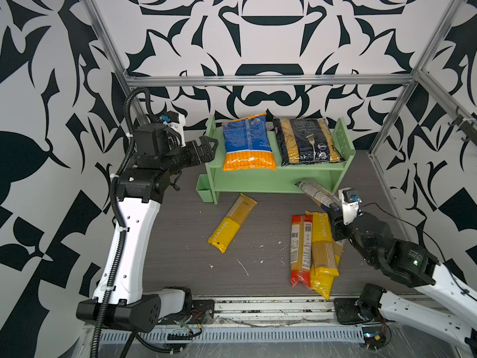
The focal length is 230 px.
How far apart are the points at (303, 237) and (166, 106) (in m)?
0.852
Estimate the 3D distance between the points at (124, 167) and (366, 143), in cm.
118.3
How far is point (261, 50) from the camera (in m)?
0.874
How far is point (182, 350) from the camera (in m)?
0.683
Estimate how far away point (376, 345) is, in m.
0.696
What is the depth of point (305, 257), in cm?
82.1
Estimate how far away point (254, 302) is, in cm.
78.3
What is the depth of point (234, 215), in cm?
95.2
